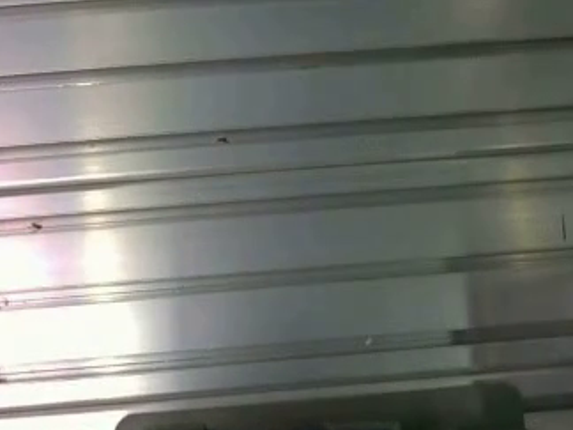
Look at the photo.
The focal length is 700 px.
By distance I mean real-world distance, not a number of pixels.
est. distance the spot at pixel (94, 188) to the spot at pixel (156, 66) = 7.7 cm.
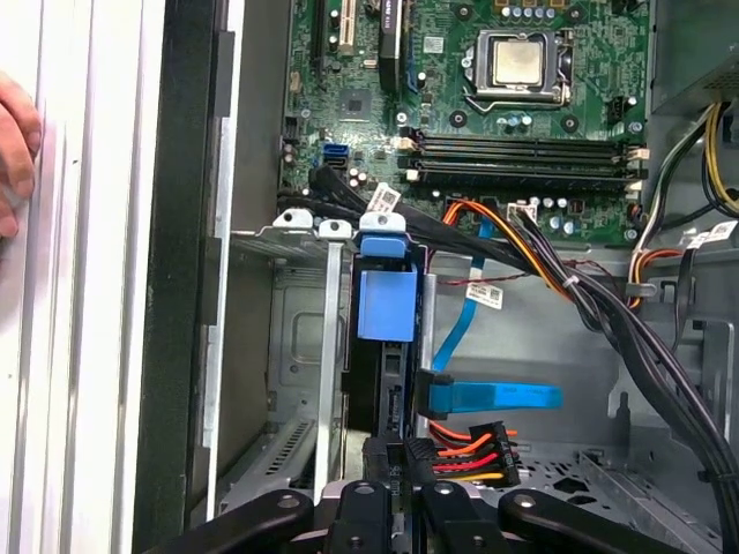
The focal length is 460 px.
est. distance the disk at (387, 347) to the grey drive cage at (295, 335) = 16.4 cm.
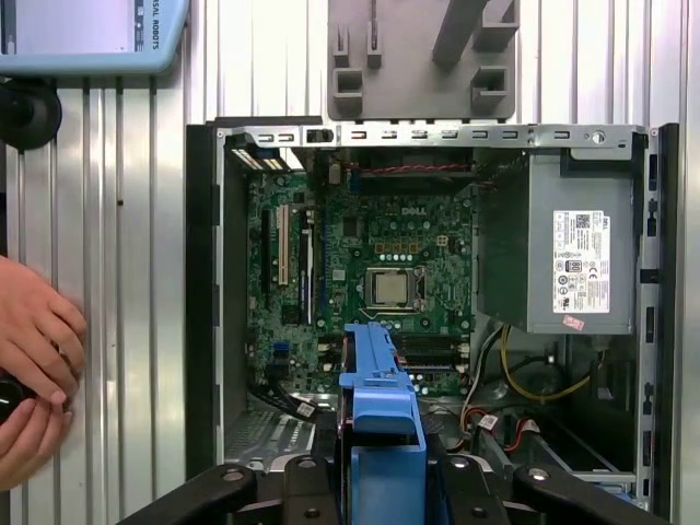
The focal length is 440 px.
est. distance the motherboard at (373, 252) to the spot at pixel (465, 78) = 21.9 cm.
